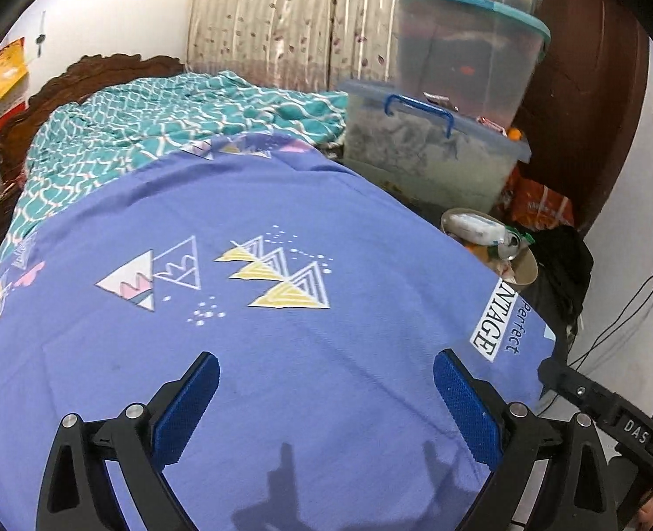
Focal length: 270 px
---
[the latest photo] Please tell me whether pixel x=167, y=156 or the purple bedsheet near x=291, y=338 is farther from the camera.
Pixel x=167, y=156.

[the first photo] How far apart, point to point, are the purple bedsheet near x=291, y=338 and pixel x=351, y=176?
33.8 centimeters.

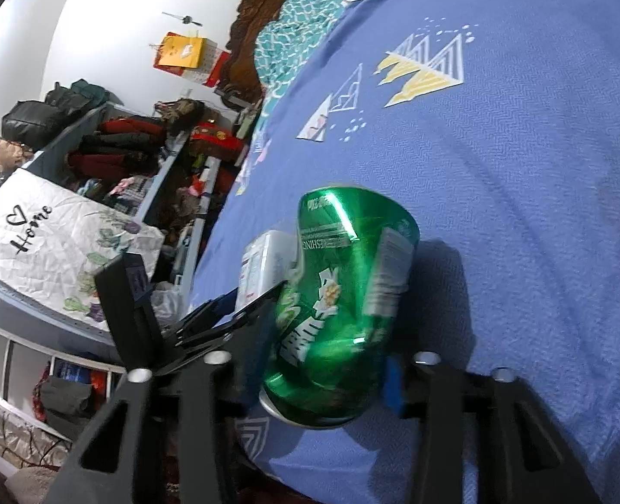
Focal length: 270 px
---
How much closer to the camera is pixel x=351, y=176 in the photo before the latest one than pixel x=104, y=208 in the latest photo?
61.3 centimeters.

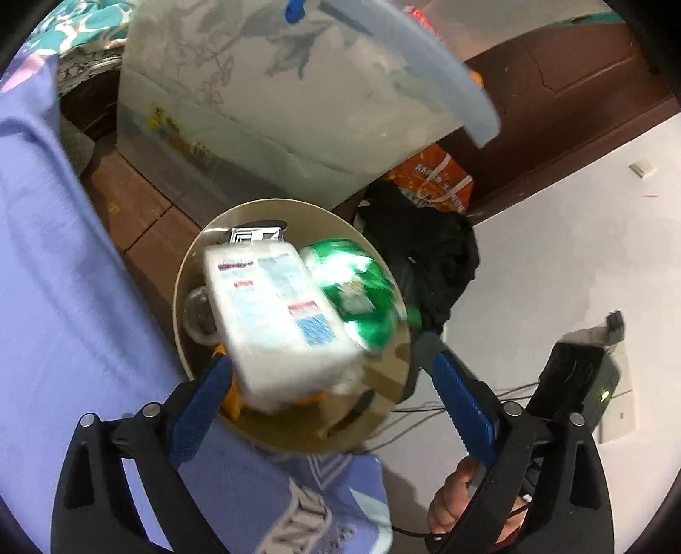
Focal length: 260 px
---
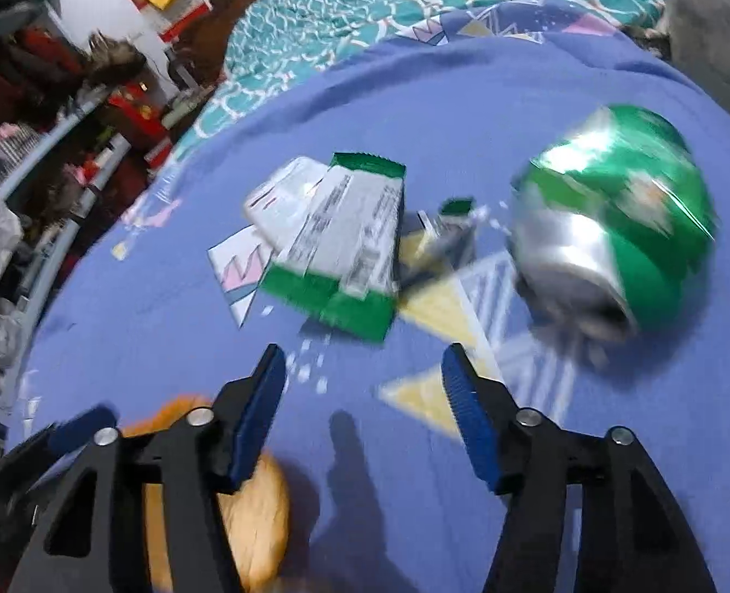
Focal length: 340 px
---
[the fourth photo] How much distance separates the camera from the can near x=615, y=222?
8.1 centimeters.

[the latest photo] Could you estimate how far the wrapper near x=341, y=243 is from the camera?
16.6 centimeters.

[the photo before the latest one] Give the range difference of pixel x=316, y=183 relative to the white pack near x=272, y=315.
11.9 centimeters.

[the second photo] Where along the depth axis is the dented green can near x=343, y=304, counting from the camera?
9.4 centimeters.

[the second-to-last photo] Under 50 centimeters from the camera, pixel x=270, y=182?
Yep.

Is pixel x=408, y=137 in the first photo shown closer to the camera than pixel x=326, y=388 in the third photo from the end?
Nope.

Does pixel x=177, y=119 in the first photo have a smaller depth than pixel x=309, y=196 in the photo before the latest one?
Nope.

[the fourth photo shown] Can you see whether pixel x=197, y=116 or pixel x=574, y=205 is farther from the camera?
Pixel x=197, y=116.

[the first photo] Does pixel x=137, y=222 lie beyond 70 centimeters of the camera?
Nope.

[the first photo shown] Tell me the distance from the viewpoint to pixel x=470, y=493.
13.3 centimeters.

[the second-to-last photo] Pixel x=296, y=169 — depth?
23.6 centimeters.

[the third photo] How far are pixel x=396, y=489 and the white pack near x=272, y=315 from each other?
73.1 centimeters.

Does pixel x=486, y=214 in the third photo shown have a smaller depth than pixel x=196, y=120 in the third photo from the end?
Yep.

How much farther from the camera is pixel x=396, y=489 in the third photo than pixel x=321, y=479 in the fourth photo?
42.8 centimeters.

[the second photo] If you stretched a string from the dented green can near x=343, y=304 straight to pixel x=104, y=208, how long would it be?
149.9 centimeters.

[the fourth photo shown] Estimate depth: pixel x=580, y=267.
8.3 centimeters.

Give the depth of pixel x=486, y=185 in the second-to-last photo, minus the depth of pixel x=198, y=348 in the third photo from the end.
66.6 centimeters.

